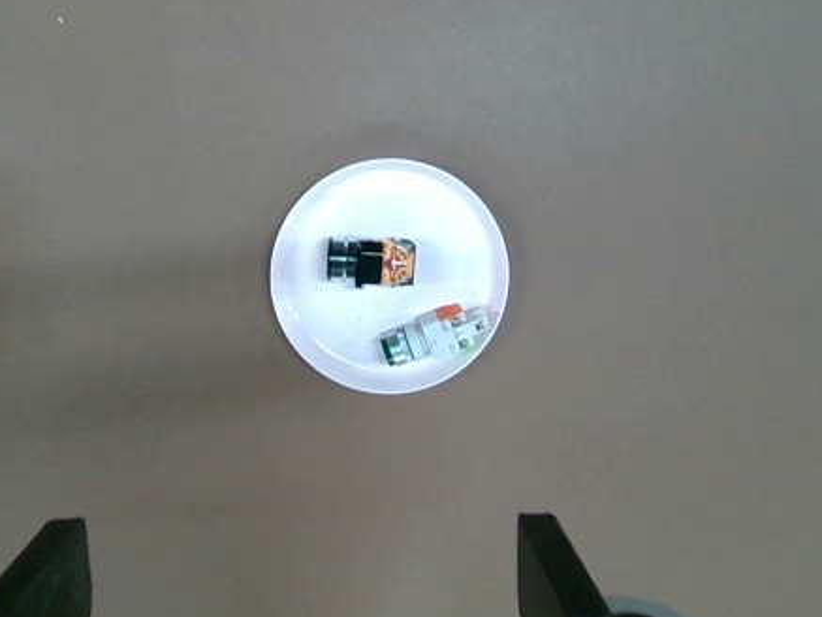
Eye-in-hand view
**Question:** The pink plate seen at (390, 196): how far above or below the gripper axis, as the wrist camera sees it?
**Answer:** 6.5 cm up

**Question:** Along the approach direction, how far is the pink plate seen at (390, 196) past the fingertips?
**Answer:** 41.5 cm

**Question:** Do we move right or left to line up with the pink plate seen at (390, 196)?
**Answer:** Right

